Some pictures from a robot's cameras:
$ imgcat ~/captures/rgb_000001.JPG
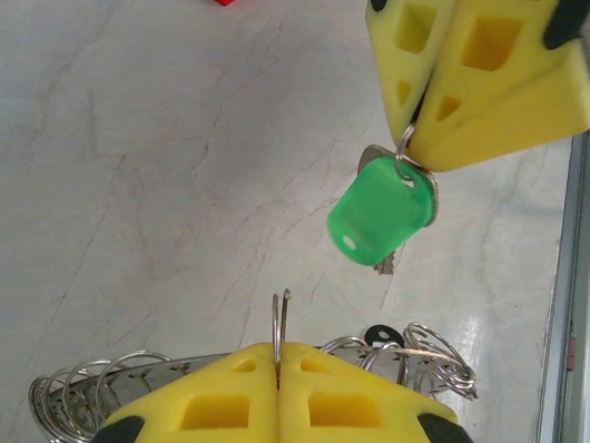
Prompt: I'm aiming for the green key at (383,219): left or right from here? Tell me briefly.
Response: Right!

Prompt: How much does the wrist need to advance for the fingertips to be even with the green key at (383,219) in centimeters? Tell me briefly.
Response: 2.8 centimeters or so.

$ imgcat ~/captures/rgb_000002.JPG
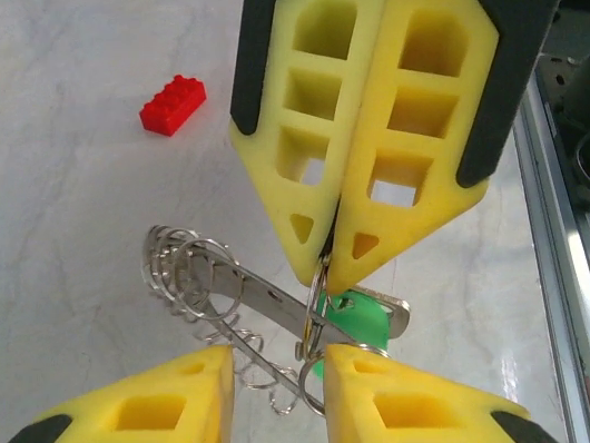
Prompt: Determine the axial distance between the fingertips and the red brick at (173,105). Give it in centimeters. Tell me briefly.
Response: Looks like 33.0 centimeters.

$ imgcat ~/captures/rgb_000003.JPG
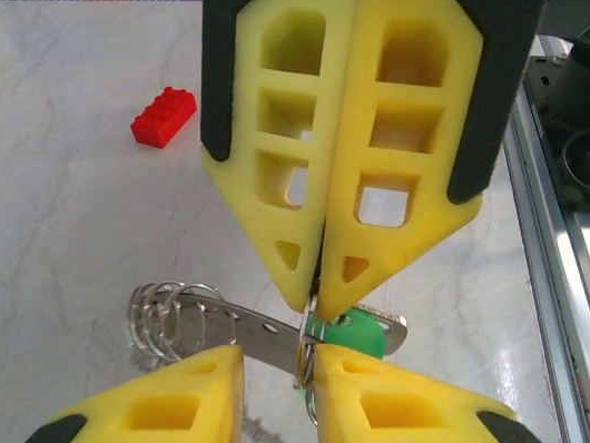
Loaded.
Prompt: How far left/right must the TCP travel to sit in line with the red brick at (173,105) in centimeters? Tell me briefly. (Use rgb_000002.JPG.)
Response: Should be 9.3 centimeters left.

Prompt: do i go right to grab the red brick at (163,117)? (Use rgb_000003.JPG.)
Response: no

